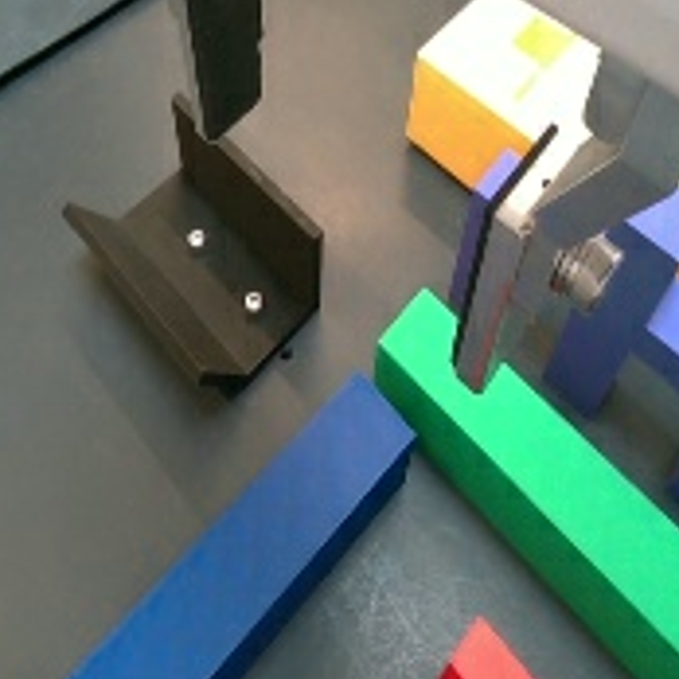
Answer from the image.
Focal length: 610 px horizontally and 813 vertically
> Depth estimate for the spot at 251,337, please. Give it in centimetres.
34
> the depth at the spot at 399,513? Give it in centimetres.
30
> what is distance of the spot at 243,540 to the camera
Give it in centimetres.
26
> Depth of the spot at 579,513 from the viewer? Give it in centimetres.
27
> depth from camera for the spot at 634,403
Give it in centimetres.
34
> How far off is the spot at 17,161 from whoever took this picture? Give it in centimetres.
39
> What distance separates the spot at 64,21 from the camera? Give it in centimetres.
45
